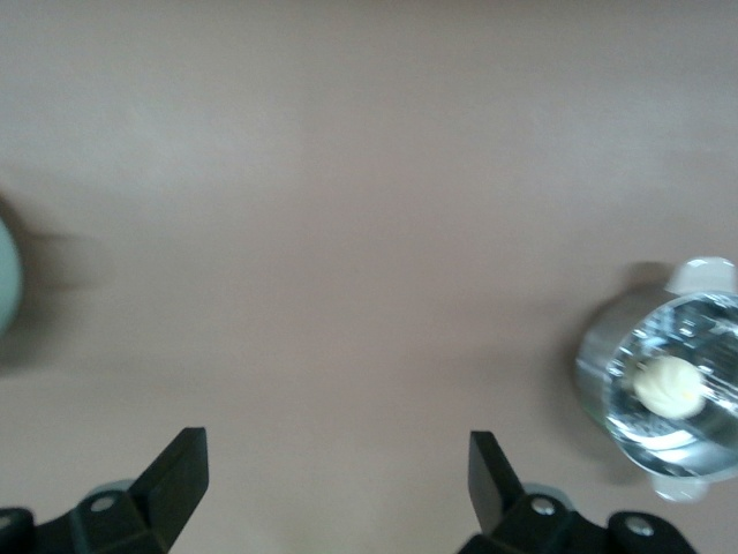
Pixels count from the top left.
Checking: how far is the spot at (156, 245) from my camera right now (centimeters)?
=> 56.5 cm
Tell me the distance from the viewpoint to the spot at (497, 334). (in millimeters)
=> 593 mm
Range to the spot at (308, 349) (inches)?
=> 23.3 in
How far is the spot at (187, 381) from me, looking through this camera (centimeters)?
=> 59.7 cm
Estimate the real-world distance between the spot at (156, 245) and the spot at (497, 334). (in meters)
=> 0.457 m
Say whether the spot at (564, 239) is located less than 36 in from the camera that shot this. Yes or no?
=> Yes
